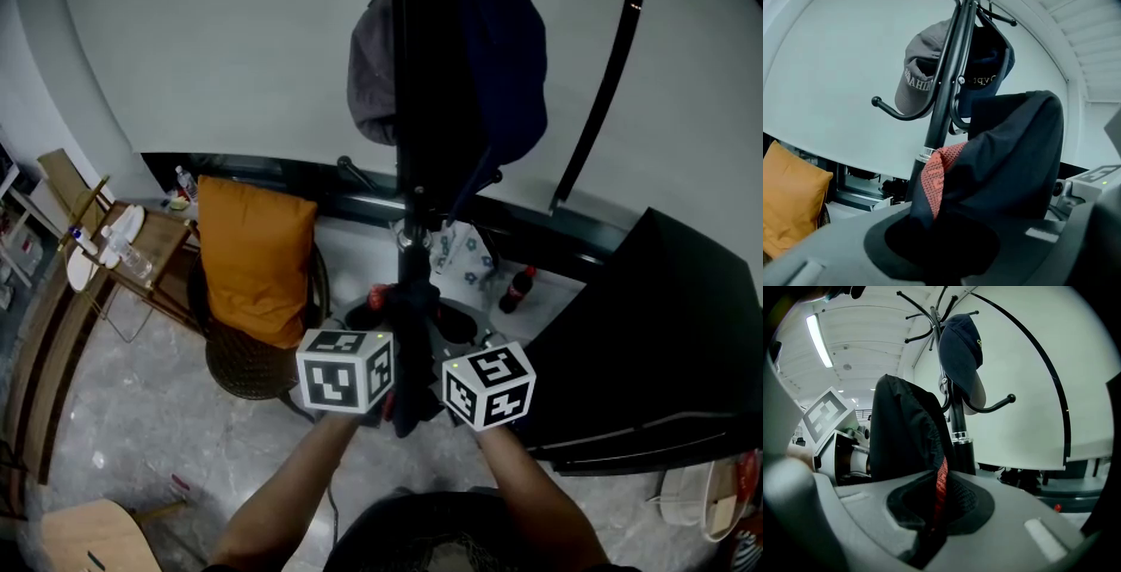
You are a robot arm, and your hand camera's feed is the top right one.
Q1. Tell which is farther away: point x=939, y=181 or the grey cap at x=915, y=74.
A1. The grey cap at x=915, y=74 is more distant.

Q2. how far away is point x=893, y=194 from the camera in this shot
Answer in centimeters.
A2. It's about 75.7 centimeters away.

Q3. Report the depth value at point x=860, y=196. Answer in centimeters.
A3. Roughly 62.7 centimeters from the viewpoint.

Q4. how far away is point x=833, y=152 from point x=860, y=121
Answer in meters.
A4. I'd say 0.232 meters.

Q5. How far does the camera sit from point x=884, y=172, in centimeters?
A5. Estimated at 49.8 centimeters.

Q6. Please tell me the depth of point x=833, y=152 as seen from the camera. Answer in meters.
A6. It's about 0.404 meters away.

